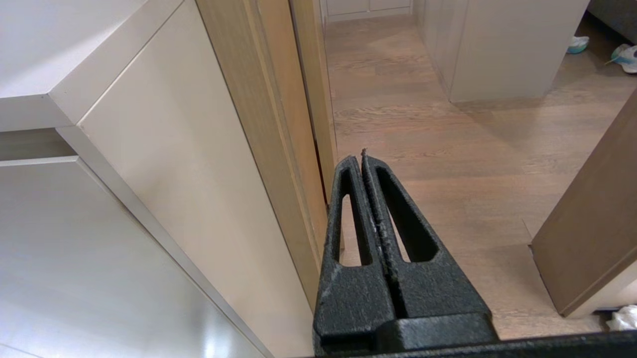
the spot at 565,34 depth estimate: 1.08m
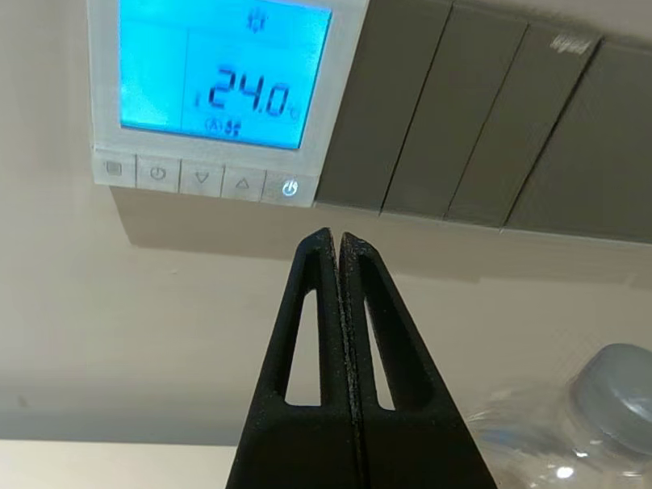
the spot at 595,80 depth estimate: 0.20m
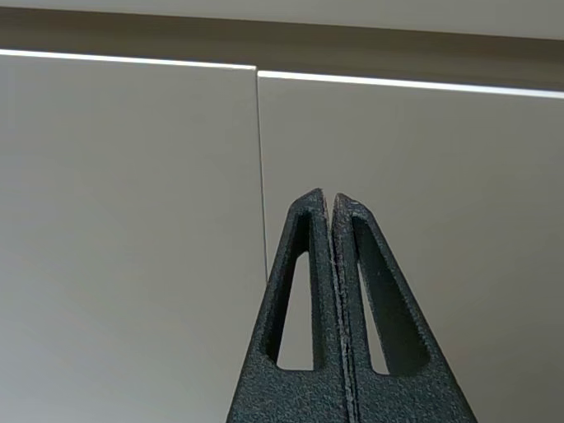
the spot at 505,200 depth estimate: 0.30m
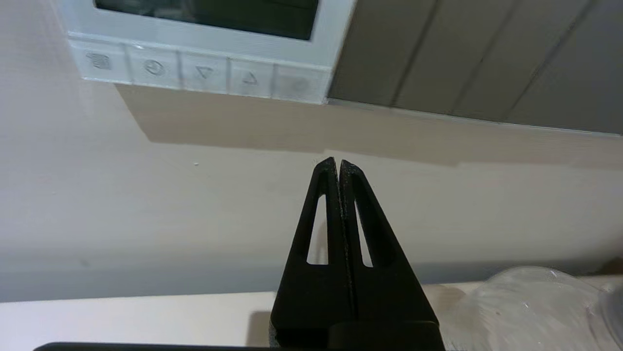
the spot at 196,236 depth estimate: 0.22m
